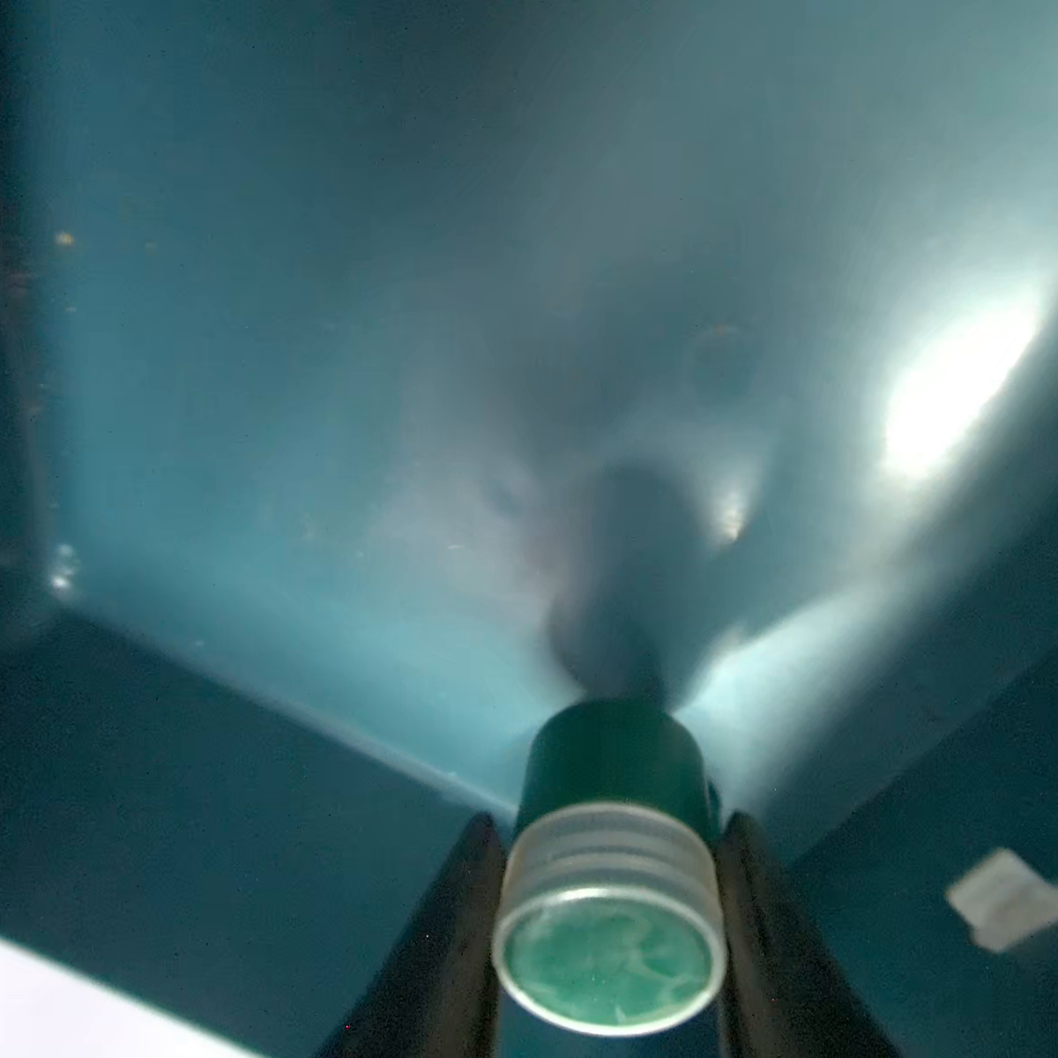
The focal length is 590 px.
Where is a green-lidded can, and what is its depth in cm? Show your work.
Position in the image: (611, 931)
Endpoints: (508, 868), (714, 868)
Span in the image = 714 − 508 = 206 px
Physical span ≈ 2.6 cm
Distance = focal length × physical span / span in the image = 590 × 2.6 / 206 = 7.4 cm
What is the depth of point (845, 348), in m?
0.09
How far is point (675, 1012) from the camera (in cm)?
7.2
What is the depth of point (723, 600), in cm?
11.1
